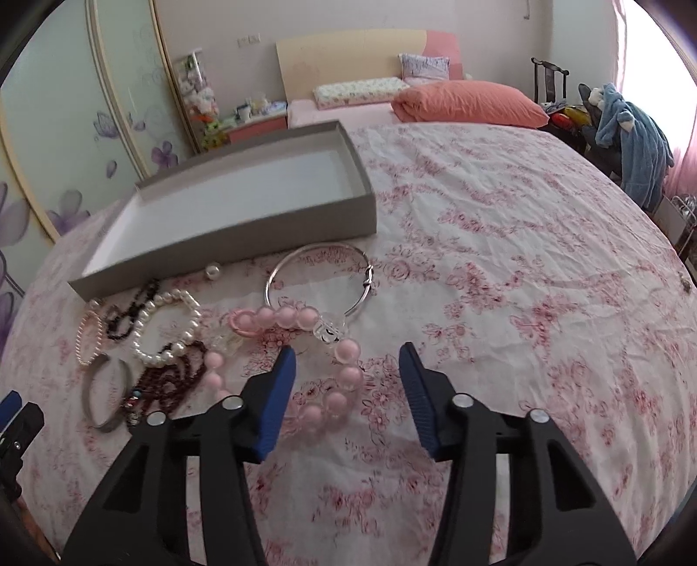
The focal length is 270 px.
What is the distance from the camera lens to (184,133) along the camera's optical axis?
1.676 meters

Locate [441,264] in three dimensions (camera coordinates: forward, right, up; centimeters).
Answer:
(17.1, 6.1, 1.2)

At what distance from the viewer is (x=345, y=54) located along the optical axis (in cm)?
150.4

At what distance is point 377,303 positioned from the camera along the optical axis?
159 mm

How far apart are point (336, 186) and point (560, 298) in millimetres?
215

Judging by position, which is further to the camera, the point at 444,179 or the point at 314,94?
the point at 314,94

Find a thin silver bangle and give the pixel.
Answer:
(320, 283)

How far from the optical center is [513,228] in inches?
7.43

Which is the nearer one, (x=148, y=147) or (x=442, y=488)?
(x=442, y=488)

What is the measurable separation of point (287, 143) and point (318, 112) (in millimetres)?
1455

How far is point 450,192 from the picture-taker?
0.747ft

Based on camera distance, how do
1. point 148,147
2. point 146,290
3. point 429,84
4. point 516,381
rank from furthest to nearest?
point 148,147
point 429,84
point 146,290
point 516,381

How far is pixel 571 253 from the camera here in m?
0.165

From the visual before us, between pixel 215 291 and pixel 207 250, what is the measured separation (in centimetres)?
3.2

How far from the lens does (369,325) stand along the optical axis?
149 mm

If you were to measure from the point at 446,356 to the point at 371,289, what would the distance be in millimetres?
62

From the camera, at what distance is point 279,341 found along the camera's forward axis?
0.149 meters

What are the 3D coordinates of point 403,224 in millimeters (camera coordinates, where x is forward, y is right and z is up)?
(203, 42, 45)

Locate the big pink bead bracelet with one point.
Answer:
(344, 383)
